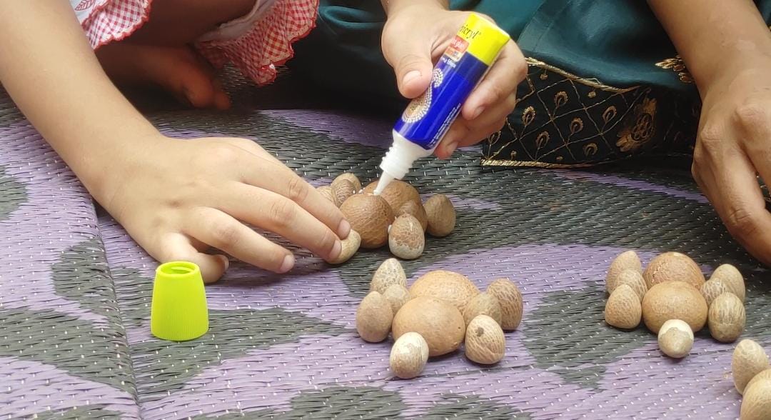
The estimated distance from the cracked betel nut at (x=431, y=323) to the green plastic cap at (x=179, y=303) is 12 cm.
A string stretched from the spot at (x=269, y=273) to the spot at (x=545, y=38) would measure 28 cm.
When the cracked betel nut at (x=431, y=323) and the spot at (x=550, y=229) are compared by camera distance, the farther is the spot at (x=550, y=229).
The spot at (x=269, y=273) lies at roughly 67 cm from the camera.
From the lens, the green plastic cap is about 59 cm away.
The camera is separated from the spot at (x=545, y=38) by 83 cm.
